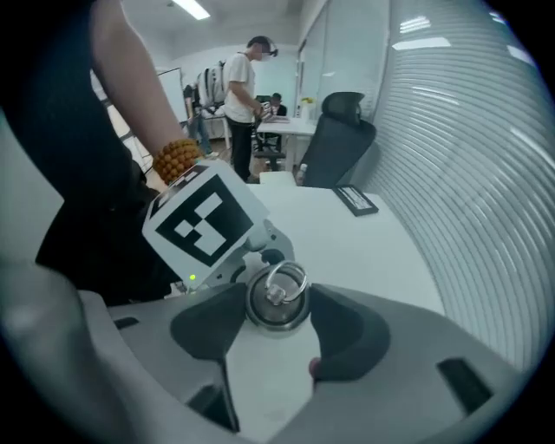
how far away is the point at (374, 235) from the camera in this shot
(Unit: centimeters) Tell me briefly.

Seen from the camera, the point at (374, 235) lies at a depth of 31.4 cm.

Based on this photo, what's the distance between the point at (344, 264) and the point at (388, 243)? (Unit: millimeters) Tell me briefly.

The real-world distance between the point at (344, 264) and the point at (388, 243) is approximately 167 mm.

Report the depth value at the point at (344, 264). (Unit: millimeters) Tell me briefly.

The distance between the lens and the point at (344, 264) is 257 mm.

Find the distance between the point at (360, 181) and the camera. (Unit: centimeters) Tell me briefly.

Relative to the camera, the point at (360, 181) sits at a depth of 64.9 cm.

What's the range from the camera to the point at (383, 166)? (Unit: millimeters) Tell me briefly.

The point at (383, 166) lies at roughly 467 mm from the camera.

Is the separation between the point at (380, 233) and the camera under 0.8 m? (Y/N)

Y.

